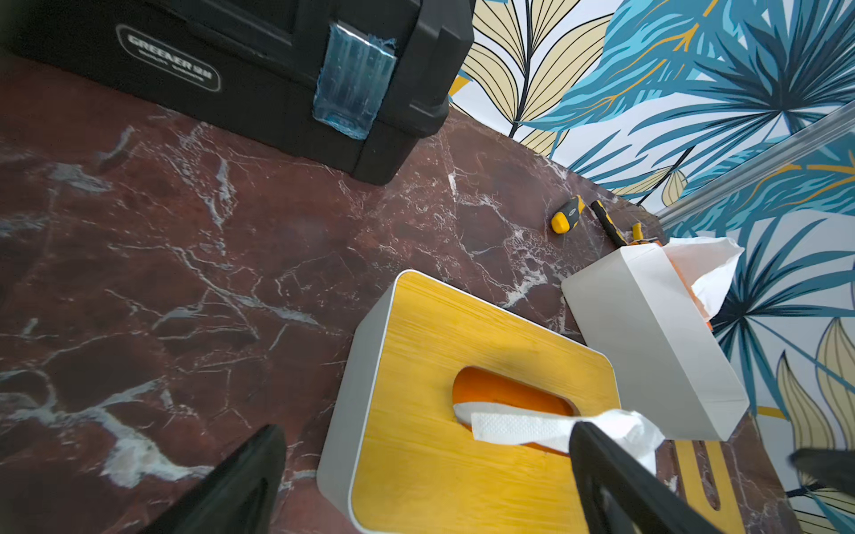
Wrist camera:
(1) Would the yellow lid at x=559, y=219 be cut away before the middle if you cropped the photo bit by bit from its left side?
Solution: No.
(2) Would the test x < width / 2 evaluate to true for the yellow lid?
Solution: No.
